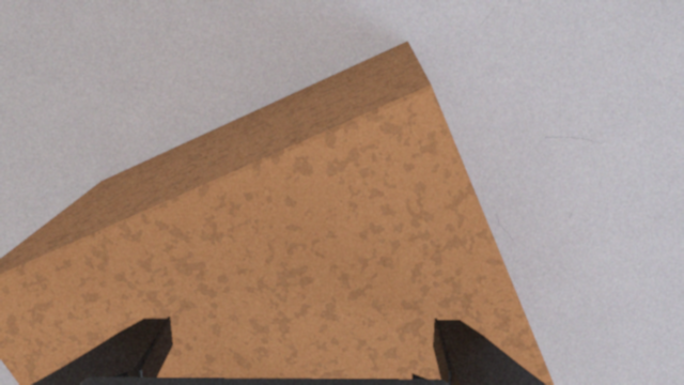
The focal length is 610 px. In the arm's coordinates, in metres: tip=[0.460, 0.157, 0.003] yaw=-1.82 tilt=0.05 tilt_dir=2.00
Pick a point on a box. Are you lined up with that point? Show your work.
Box: at (278, 245)
Where the gripper would land: (305, 317)
Error right in the image ≈ -0.006 m
Error up in the image ≈ 0.018 m
Image right, in the arm's axes = (cos(yaw), sin(yaw)) = (cos(-1.82), sin(-1.82)) = (-0.247, -0.969)
Image up, in the arm's axes = (-sin(yaw), cos(yaw)) = (0.969, -0.247)
Move = error right * image right + error up * image up = -0.006 * (-0.247, -0.969) + 0.018 * (0.969, -0.247) = (0.019, 0.001) m
Goal = tip + move = (0.460, 0.157) + (0.019, 0.001) = (0.479, 0.158) m
Length of the move = sqrt(0.019^2 + 0.001^2) = 0.019 m
Lined up (within 0.02 m)? 0.019 < 0.02, so yes
